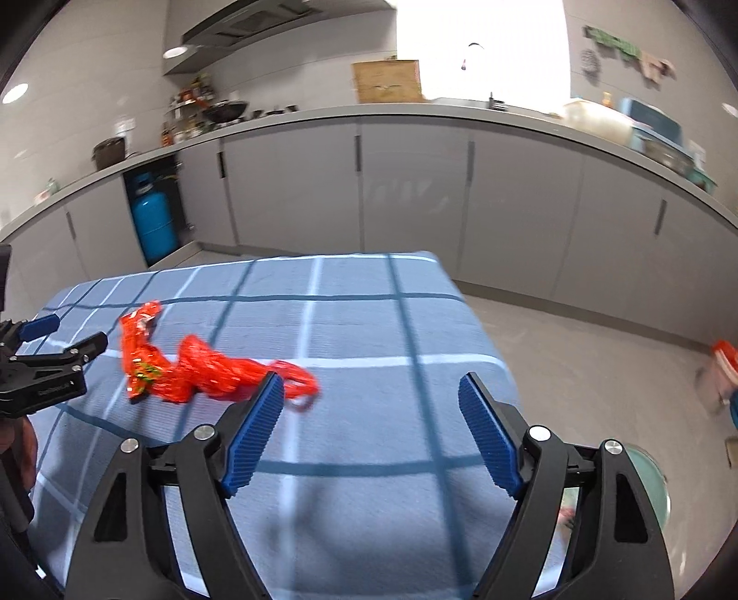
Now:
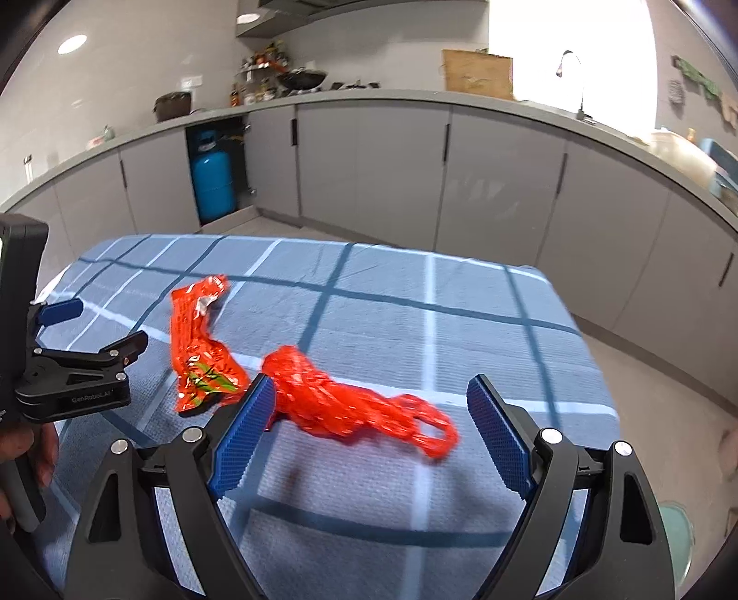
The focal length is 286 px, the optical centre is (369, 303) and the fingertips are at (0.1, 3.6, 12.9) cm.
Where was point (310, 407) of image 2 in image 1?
[206, 374]
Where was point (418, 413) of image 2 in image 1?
[286, 373]
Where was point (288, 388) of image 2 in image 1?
[192, 364]
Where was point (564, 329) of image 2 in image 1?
[441, 296]
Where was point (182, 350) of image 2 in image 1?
[130, 357]
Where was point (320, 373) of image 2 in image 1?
[216, 352]
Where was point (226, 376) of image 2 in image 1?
[159, 368]
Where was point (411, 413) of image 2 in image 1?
[281, 373]
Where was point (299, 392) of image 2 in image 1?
[198, 365]
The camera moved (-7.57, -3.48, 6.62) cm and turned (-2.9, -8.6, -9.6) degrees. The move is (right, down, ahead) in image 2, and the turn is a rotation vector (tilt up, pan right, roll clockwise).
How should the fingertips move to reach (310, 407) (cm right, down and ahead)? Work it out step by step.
In image 1: (206, 374)
Lens distortion: large, but it mostly cancels out here
Without the rotation = (206, 374) rotated by (2.9, 8.6, 9.6) degrees = (252, 332)
Disparity in y = 332 - 407 = -75 px
Pixels from centre = 332 - 303 = 29 px
Depth = (focal length * move down - pixels from centre * move ahead) / disparity = (286 * (-3.48) - 29 * 6.62) / (-75) = (-995.28 - 191.98) / (-75) = -1187.26 / (-75) = 15.8 cm
Right of the camera ≈ -3.5 cm
Down from the camera ≈ 6.2 cm
Offset = (right, down, depth) - fingertips = (-3.5, 6.2, 15.8) - (0.1, 3.6, 12.9) = (-3.6, 2.6, 2.9) cm
Would closing now pinch that exact spot? no
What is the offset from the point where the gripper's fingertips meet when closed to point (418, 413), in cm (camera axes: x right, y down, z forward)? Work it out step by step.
In image 1: (286, 373)
Lens distortion: too large to triangulate
Depth by eye ≈ 17.3 cm
Right of the camera ≈ 3.1 cm
Down from the camera ≈ 7.1 cm
Offset = (right, down, depth) - fingertips = (3.1, 7.1, 17.3) - (0.1, 3.6, 12.9) = (3.0, 3.5, 4.4) cm
Would closing now pinch that exact spot? no
